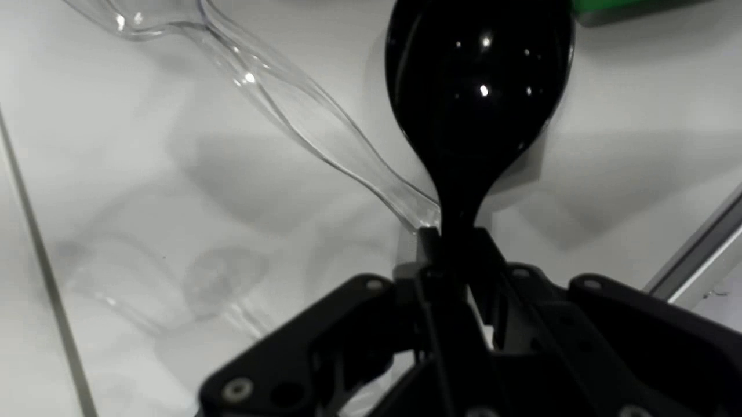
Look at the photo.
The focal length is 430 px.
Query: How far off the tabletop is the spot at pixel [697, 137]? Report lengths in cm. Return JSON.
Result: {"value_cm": 0.0}
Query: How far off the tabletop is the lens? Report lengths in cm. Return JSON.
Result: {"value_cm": 20.1}
